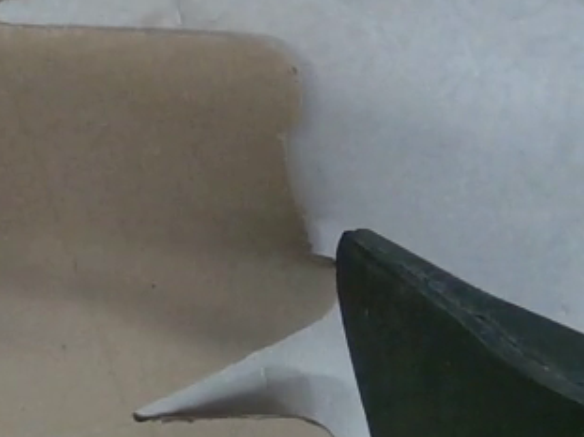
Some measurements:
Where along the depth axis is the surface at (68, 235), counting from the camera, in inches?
5.9 inches
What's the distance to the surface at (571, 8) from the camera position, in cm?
15.8 centimetres
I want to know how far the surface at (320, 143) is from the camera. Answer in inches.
6.1 inches
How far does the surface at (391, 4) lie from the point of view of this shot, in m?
0.148 metres
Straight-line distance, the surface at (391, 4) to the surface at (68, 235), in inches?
2.8 inches
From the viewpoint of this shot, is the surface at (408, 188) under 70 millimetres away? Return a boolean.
false
